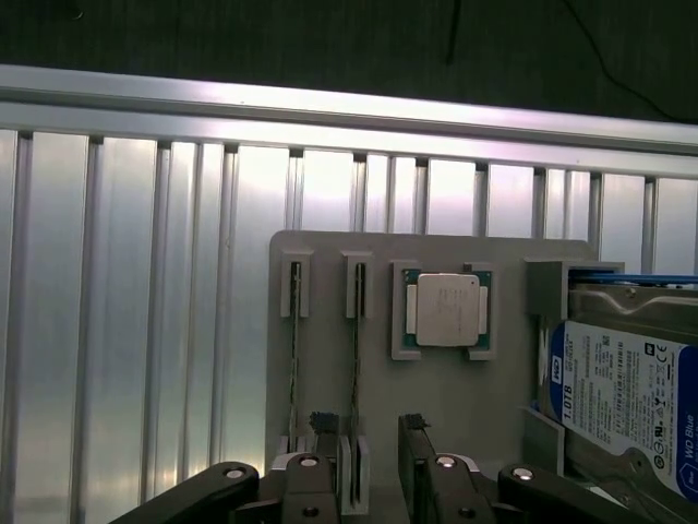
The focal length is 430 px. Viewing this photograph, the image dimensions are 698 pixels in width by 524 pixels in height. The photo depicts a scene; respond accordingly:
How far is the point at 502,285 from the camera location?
271 mm

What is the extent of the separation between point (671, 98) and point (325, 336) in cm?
147.0

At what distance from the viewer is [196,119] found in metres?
0.263

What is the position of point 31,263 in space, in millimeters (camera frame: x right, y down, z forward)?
(-188, -2, 252)

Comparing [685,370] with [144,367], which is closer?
[685,370]

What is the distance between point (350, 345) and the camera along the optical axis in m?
0.260

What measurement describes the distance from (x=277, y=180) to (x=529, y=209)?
16.4 cm

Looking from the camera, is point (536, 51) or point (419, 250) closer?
point (419, 250)

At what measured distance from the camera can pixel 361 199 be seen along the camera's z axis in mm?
272

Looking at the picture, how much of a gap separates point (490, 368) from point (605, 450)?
0.252ft

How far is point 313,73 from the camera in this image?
1.110 metres

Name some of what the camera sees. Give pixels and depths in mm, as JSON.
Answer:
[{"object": "grey holder", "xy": [502, 404], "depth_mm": 270}, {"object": "processor chip", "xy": [447, 312], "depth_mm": 253}, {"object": "hard drive", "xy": [626, 393], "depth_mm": 194}, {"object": "ram", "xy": [356, 360], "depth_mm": 258}]

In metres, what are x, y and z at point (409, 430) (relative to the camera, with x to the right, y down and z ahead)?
(0.019, 0.050, 0.131)

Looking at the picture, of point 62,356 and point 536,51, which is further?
point 536,51

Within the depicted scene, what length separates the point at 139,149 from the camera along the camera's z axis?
0.849 ft

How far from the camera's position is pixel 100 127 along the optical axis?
25.6 centimetres

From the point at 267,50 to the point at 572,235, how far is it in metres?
1.037

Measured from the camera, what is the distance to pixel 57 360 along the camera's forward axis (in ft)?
0.828
